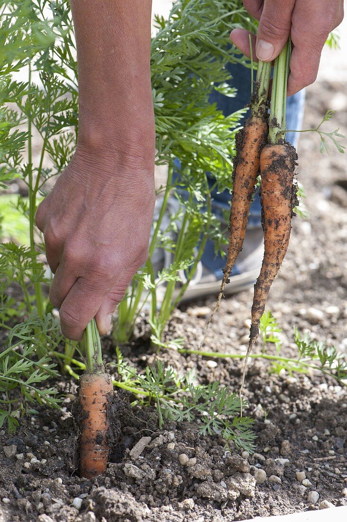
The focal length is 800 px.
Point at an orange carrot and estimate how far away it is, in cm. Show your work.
Pixel: (273, 224)
Endpoints: (240, 393), (286, 143)
Size in the image = √((286 − 240)² + (393 − 143)²) = 254 px
Real size ≈ 20.0 cm
Depth = focal length × real size ÷ size in the image = 800 × 20.0 ÷ 254 = 63.0 cm
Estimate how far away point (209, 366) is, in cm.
74.5
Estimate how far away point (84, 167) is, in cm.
55.9
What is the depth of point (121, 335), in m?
0.751
